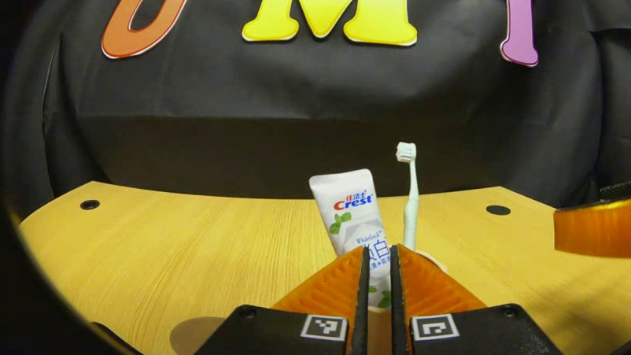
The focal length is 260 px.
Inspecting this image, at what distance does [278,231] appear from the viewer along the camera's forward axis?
16.09 inches

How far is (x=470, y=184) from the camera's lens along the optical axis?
520 mm

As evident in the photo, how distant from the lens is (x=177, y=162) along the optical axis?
485mm

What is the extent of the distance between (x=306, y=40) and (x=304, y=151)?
0.806 ft

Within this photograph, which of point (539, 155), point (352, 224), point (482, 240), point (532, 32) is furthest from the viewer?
point (539, 155)

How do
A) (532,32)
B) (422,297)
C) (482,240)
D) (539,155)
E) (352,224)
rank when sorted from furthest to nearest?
1. (539,155)
2. (532,32)
3. (482,240)
4. (352,224)
5. (422,297)

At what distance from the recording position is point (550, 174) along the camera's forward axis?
512 millimetres

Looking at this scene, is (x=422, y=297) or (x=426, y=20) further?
(x=426, y=20)

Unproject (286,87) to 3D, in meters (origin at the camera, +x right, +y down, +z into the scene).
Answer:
(-0.061, -0.186, 0.446)

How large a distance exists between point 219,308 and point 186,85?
440 millimetres

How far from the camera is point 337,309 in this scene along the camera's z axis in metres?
0.086

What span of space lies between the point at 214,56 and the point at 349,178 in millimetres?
436

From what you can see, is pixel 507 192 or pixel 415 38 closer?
pixel 415 38

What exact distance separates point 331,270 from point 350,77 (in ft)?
1.384

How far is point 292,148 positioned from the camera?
0.485 metres

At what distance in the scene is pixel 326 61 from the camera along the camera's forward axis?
43.3 centimetres

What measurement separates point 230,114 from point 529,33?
75.7 cm

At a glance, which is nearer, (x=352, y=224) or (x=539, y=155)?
(x=352, y=224)

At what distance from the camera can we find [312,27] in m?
0.408

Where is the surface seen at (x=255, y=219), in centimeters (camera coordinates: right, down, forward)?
(-11.2, 8.6, 44.8)

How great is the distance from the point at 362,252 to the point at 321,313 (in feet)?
0.205

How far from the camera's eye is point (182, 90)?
43.7cm

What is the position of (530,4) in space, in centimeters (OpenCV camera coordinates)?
(54.1, -53.6, 32.9)
